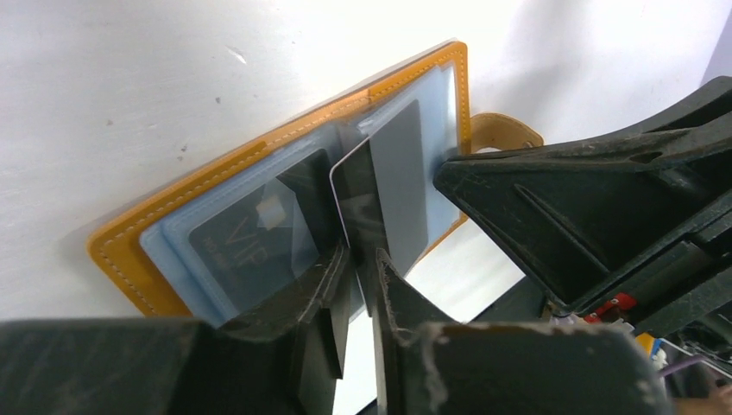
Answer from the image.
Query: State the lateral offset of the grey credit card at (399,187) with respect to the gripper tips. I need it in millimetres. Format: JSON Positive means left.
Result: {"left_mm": -16}
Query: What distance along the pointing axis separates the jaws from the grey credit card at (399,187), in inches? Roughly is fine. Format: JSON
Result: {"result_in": 1}
